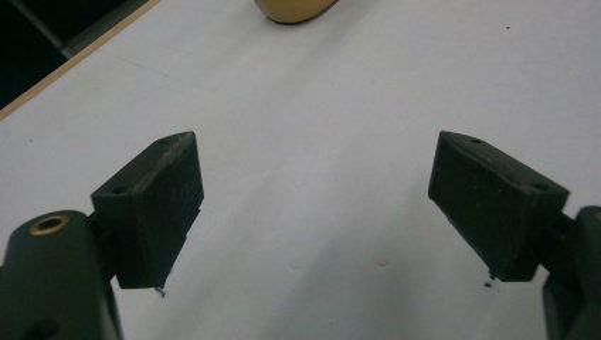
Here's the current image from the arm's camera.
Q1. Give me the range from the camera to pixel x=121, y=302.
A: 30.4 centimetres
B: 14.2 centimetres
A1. B

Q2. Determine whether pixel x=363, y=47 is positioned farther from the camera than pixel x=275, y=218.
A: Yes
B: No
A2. A

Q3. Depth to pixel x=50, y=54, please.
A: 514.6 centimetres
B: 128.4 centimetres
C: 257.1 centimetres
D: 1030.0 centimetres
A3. B

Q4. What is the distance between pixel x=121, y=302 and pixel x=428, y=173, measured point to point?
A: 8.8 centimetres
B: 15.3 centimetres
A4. B

